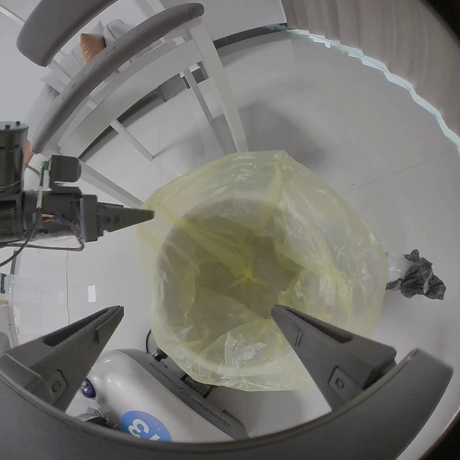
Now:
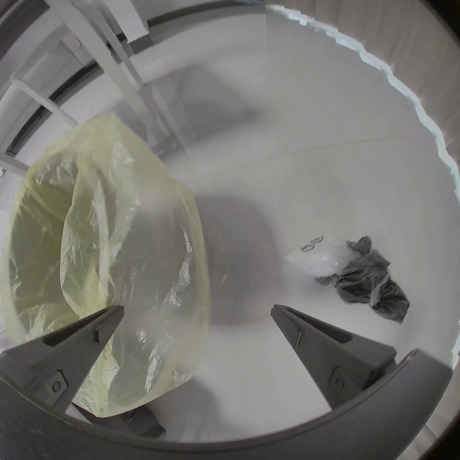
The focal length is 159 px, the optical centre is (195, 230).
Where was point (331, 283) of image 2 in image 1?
[397, 285]
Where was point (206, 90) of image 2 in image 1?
[276, 130]
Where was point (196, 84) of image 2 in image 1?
[265, 123]
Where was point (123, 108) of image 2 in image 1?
[197, 142]
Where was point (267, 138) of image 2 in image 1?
[337, 175]
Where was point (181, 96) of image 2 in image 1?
[254, 134]
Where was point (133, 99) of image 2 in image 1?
[241, 142]
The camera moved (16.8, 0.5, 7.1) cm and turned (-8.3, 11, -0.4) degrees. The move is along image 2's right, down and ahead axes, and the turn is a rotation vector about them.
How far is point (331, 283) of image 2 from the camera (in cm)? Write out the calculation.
In image 1: (397, 285)
Lens distortion: too large to triangulate
Estimated depth ≈ 18.5 cm
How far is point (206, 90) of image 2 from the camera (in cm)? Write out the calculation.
In image 1: (276, 130)
Lens distortion: too large to triangulate
Estimated depth ≈ 39.3 cm
